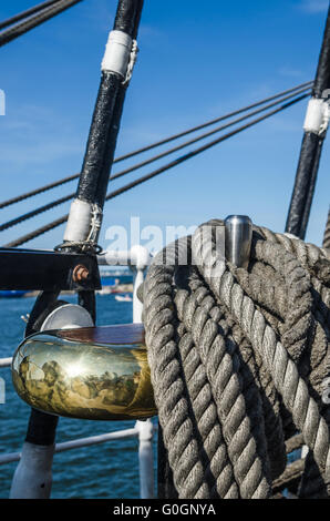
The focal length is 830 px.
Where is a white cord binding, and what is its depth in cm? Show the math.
Pixel: (120, 54)
Edge pixels: (119, 31), (124, 83)
Span in the image = sqrt((124 - 119)^2 + (83 - 31)^2) = 52 px
True span: about 10.7 cm
Distance from the camera = focal length * true span / span in the image = 830 * 10.7 / 52 = 170.8 cm
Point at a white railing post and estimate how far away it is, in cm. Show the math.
Pixel: (145, 459)
Edge pixels: (145, 421), (146, 498)
Span in the image = sqrt((146 - 145)^2 + (498 - 421)^2) = 77 px
True span: about 18.5 cm
Distance from the camera = focal length * true span / span in the image = 830 * 18.5 / 77 = 199.4 cm
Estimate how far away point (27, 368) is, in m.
1.181
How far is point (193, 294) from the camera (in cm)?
117.5
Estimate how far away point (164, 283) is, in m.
1.168
